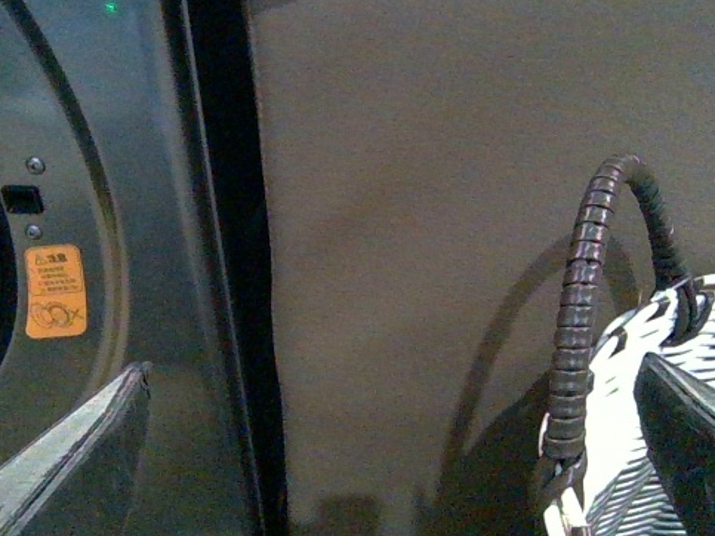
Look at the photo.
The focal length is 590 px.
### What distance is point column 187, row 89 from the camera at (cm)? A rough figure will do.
27

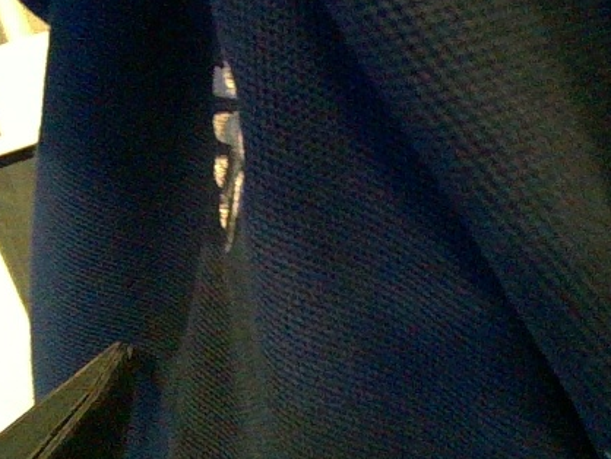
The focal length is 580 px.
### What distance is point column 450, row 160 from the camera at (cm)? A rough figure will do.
6

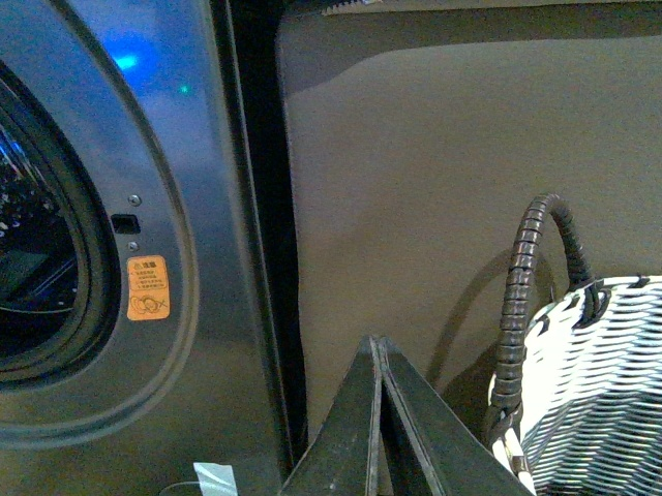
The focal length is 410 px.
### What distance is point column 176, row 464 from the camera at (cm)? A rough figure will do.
42

